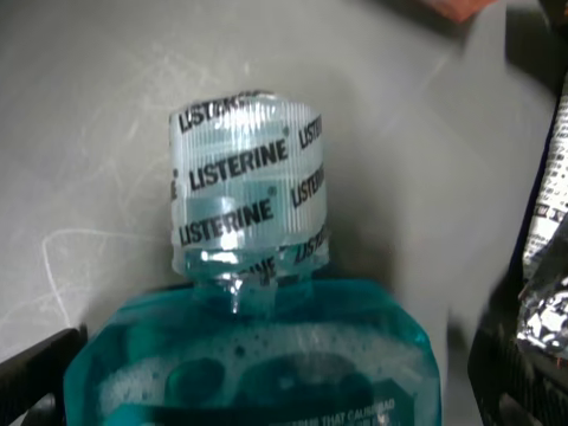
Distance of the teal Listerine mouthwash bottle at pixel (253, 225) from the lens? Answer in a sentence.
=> Its depth is about 3.0 inches.
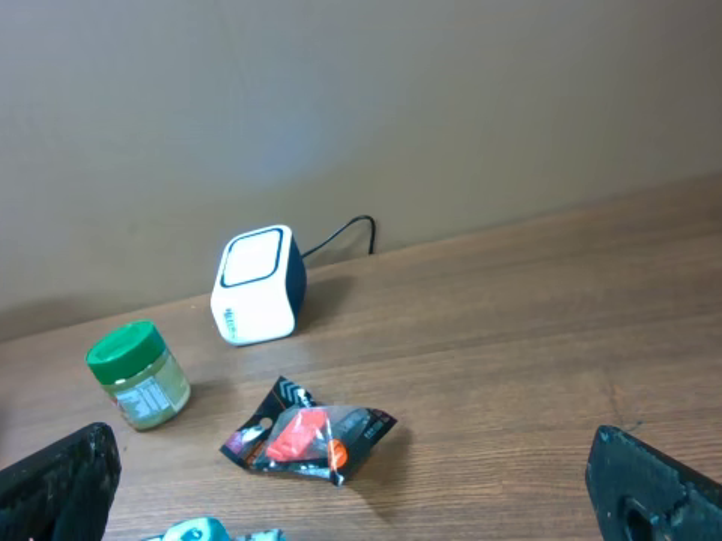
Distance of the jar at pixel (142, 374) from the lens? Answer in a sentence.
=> Its depth is about 16.8 inches.
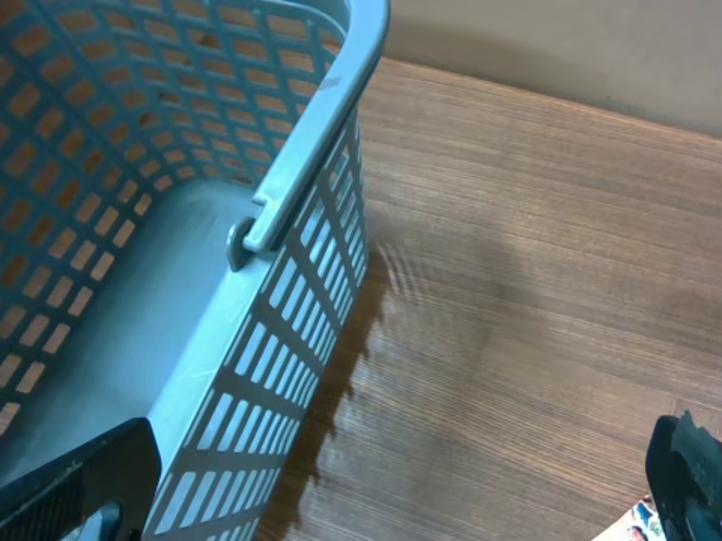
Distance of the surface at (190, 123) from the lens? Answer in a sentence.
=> Its depth is about 17.8 inches.
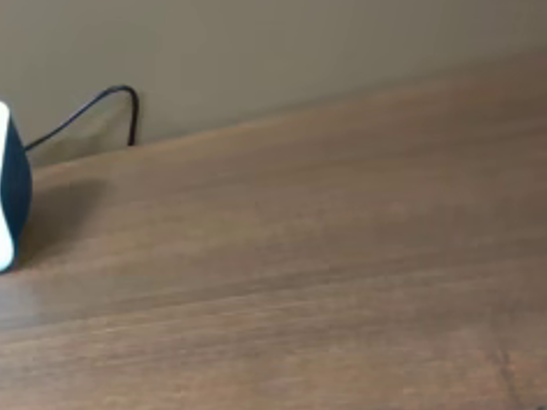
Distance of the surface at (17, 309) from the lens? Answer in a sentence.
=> Its depth is about 18.0 inches.
